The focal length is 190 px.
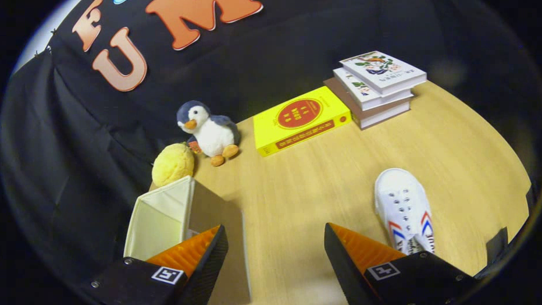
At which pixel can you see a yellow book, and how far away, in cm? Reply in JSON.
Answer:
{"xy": [300, 121], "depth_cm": 49.6}

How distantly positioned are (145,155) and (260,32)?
0.930 m

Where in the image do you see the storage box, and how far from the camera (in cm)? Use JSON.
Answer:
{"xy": [168, 219], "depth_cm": 39.1}

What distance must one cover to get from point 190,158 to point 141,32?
0.623 metres

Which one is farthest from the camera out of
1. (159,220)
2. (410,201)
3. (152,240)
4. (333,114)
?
(333,114)

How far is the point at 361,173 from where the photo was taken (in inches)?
13.96

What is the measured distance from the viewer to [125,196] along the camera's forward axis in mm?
832

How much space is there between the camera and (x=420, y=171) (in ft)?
0.957

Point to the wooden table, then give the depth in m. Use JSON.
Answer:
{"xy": [314, 195], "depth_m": 0.368}

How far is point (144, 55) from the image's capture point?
55.0 cm

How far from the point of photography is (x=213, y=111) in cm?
79.8

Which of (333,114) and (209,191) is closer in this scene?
(209,191)

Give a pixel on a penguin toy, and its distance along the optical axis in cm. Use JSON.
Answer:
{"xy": [207, 131], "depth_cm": 52.9}

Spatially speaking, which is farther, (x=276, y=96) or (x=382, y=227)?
(x=276, y=96)

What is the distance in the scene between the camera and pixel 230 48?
587 mm

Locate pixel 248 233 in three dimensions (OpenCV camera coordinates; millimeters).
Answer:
(-48, 194, 364)

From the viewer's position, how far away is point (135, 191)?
87.9cm

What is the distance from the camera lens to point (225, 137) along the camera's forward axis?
1.801 ft

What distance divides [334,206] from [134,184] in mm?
1061

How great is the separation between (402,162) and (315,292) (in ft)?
1.079

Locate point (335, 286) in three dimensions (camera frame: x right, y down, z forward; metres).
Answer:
(0.103, 0.251, 0.223)

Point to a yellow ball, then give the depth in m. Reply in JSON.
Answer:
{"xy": [173, 165], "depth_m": 0.528}
